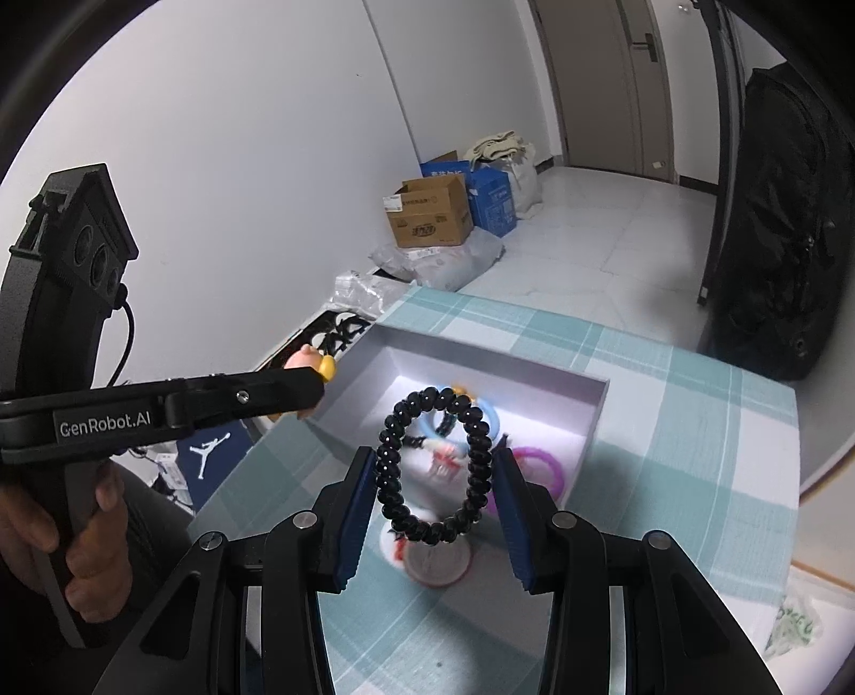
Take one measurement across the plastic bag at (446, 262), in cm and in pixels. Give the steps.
Physical size ≈ 42.3 cm
Endpoints: (389, 273), (501, 252)
Size in pixels = √((501 - 389)² + (273 - 252)²) = 114 px
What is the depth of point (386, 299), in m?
1.069
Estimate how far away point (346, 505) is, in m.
0.082
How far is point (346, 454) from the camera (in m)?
0.208
